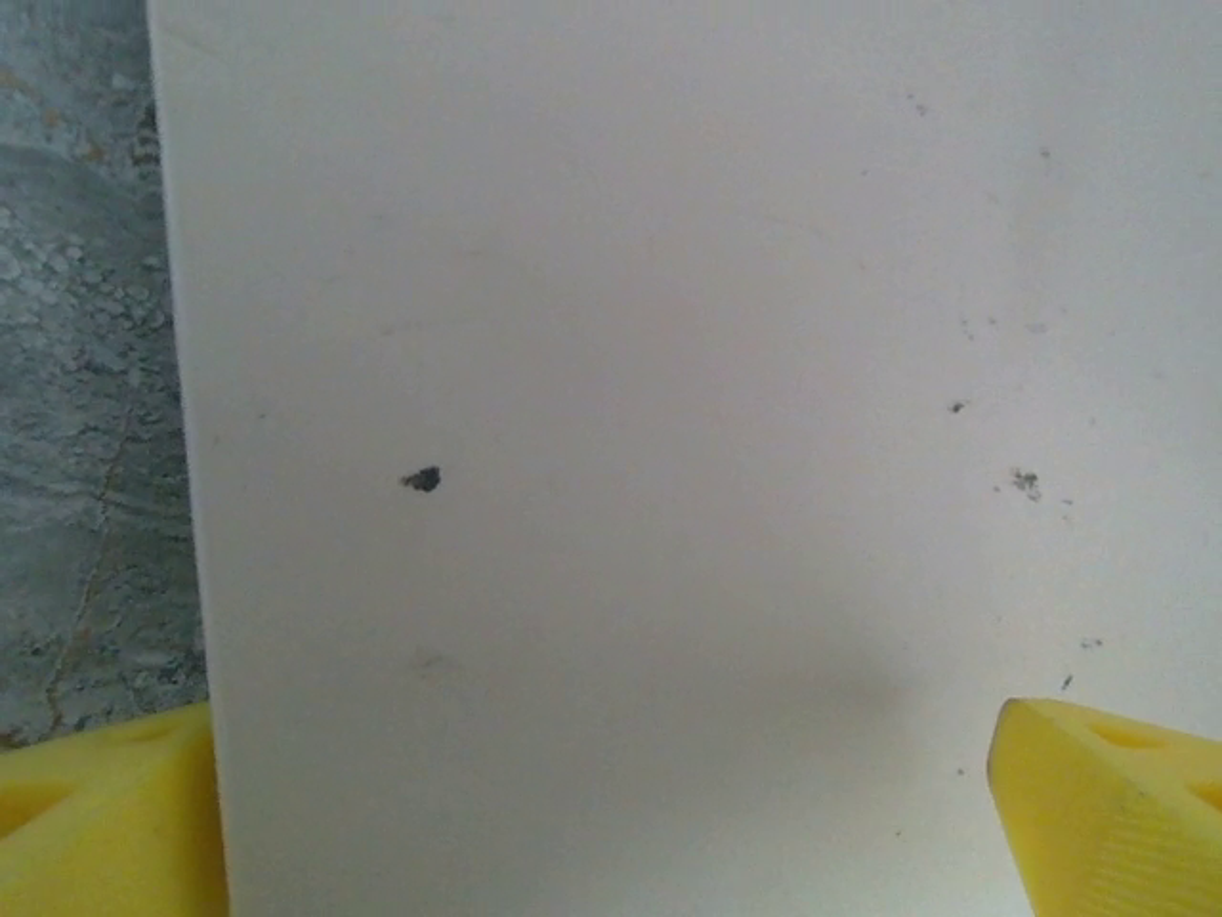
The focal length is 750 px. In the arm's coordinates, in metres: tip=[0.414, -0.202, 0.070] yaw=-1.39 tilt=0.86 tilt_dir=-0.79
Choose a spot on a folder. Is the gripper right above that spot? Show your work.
Folder: at (650, 421)
Going straight down, the gripper lands at: (626, 740)
Gap right in the picture ≈ 0.004 m
Gap up in the picture ≈ 0.040 m
Picture right, in the arm's axes = (cos(yaw), sin(yaw)) = (cos(-1.39), sin(-1.39)) = (0.180, -0.984)
Picture up, in the arm's axes = (-sin(yaw), cos(yaw)) = (0.984, 0.180)
Move = gap right × picture right + gap up × picture up = 0.004 × (0.180, -0.984) + 0.040 × (0.984, 0.180) = (0.040, 0.003) m
New position = tip + move = (0.414, -0.202) + (0.040, 0.003) = (0.454, -0.199) m
Length of the move = √(0.040² + 0.003²) = 0.040 m
Lined up (within 0.02 m)? 0.040 ≥ 0.02, so no
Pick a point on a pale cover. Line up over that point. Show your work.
Pale cover: at (669, 383)
Going straight down, the gripper lands at: (626, 740)
Gap right in the picture ≈ 0.006 m
Gap up in the picture ≈ 0.045 m
Picture right, in the arm's axes = (cos(yaw), sin(yaw)) = (cos(-1.39), sin(-1.39)) = (0.180, -0.984)
Picture up, in the arm's axes = (-sin(yaw), cos(yaw)) = (0.984, 0.180)
Move = gap right × picture right + gap up × picture up = 0.006 × (0.180, -0.984) + 0.045 × (0.984, 0.180) = (0.045, 0.002) m
New position = tip + move = (0.414, -0.202) + (0.045, 0.002) = (0.459, -0.200) m
Length of the move = √(0.045² + 0.002²) = 0.045 m
Lined up before the move (within 0.02 m)? 0.045 ≥ 0.02, so no
